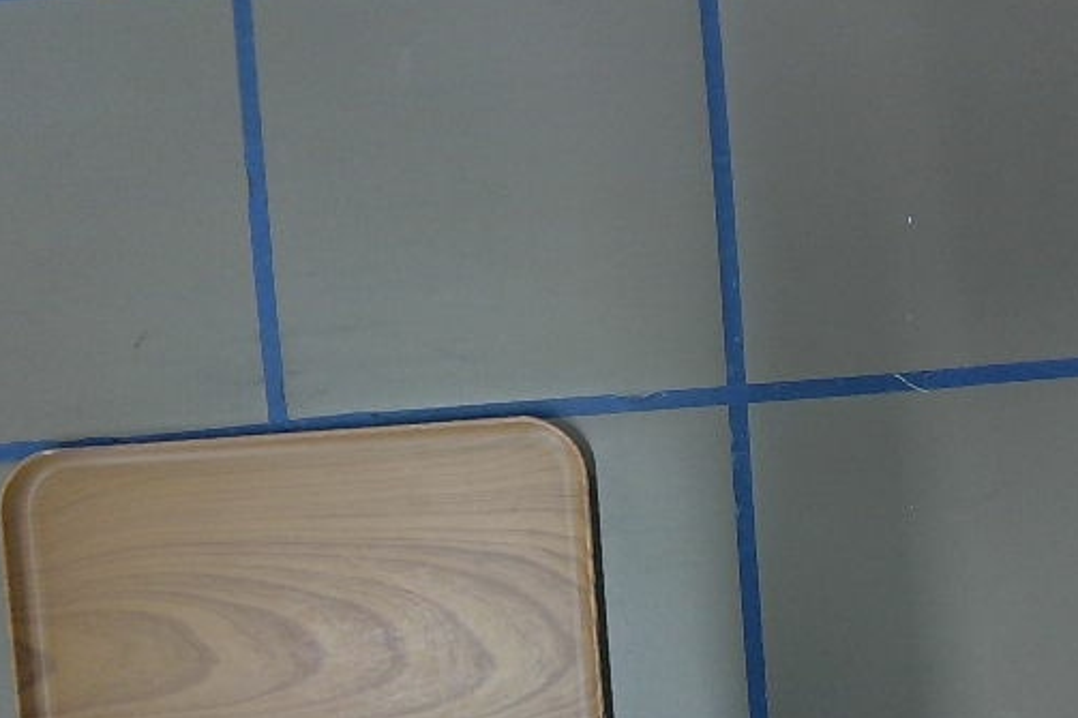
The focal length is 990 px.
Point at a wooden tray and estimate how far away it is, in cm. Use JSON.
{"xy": [271, 631], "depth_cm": 53.2}
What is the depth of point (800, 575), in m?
0.529
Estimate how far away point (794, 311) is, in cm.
52.3
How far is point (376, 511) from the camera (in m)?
0.529
